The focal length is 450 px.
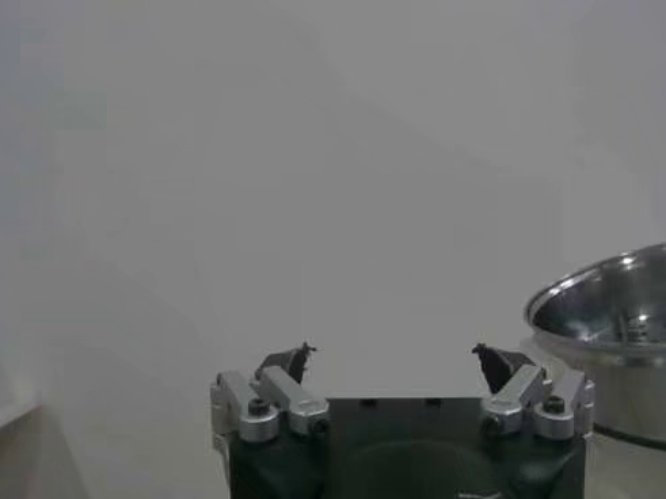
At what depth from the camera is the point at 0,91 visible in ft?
2.239

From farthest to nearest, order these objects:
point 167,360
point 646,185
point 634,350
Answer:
point 167,360 → point 646,185 → point 634,350

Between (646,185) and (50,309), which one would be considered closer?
(646,185)

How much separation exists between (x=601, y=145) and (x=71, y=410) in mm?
892

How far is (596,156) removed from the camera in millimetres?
596

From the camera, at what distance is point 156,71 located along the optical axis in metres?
0.654

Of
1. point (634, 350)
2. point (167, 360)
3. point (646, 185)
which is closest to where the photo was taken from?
point (634, 350)

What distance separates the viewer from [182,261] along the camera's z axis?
0.681 m

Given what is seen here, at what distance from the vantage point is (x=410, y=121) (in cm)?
61.7

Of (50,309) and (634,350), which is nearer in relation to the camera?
(634,350)

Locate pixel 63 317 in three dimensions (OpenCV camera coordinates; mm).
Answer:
(-411, 105, 713)

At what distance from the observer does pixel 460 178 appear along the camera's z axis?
2.025 feet

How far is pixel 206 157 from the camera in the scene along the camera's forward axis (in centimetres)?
65.9

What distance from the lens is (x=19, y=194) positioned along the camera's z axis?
2.291ft

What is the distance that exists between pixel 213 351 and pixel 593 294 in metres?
0.526

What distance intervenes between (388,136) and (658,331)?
1.314ft

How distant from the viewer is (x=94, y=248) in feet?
2.280

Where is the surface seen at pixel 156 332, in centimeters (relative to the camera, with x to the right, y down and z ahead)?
(-26.6, 12.7, 69.9)

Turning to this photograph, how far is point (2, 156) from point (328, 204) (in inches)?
19.24

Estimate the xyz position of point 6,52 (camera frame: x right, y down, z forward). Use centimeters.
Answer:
(-46.5, -28.1, 67.4)

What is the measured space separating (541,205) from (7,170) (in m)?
0.782

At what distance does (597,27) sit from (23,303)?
93.0cm
